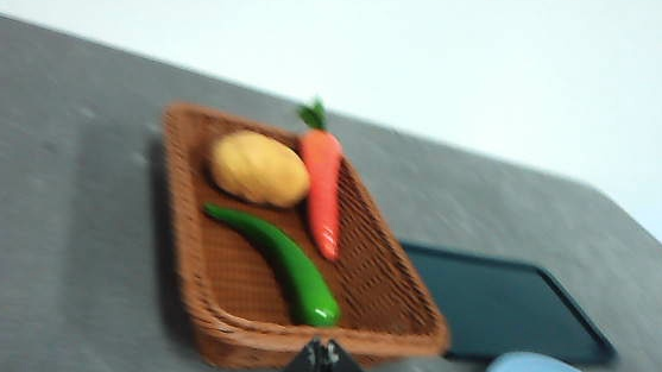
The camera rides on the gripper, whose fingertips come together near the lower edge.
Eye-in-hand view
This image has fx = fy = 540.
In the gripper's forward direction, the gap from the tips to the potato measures 35.8 cm.
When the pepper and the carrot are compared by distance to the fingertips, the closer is the pepper.
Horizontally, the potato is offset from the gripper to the left.
